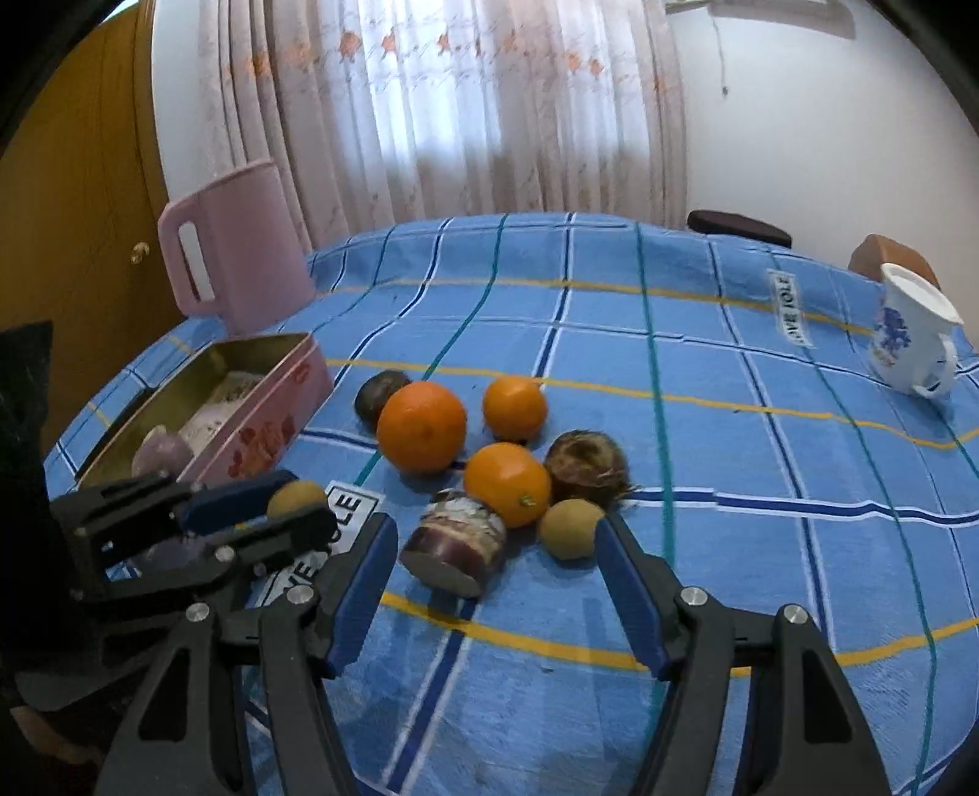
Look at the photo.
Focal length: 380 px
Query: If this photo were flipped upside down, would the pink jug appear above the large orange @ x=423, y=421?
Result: No.
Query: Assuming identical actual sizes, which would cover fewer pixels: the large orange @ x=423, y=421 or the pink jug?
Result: The pink jug.
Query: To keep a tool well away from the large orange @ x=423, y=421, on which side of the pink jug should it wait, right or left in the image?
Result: Left.
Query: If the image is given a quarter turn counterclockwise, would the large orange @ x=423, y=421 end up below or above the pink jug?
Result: Above.
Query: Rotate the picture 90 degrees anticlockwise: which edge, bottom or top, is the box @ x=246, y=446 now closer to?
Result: Bottom.
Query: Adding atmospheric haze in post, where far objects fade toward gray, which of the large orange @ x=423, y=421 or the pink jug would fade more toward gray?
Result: The pink jug.
